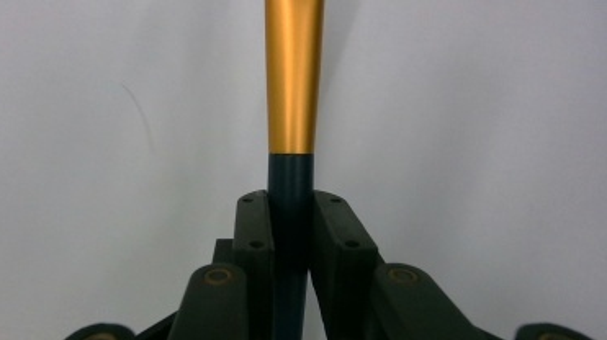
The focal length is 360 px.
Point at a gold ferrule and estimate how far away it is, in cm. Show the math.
Position in the image: (290, 95)
Edge pixels: (267, 76), (318, 76)
Size in the image = 318 - 267 = 51 px
Actual size ≈ 1.2 cm
Distance from the camera = focal length * actual size / size in the image = 360 * 1.2 / 51 = 8.5 cm
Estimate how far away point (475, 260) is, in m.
0.15
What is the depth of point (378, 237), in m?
0.15
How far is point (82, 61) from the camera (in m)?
0.15
